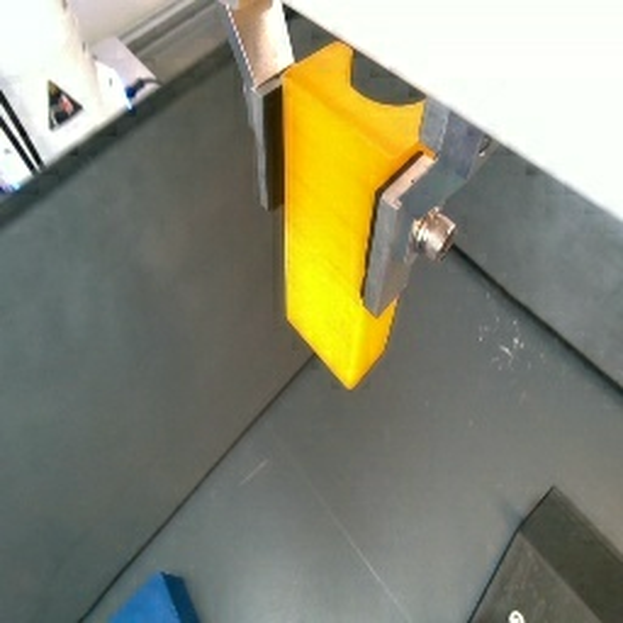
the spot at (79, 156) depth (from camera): 11.0 inches
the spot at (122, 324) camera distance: 11.6 inches
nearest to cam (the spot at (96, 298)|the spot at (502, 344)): the spot at (96, 298)
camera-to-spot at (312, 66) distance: 5.3 inches
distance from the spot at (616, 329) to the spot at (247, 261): 13.5 inches
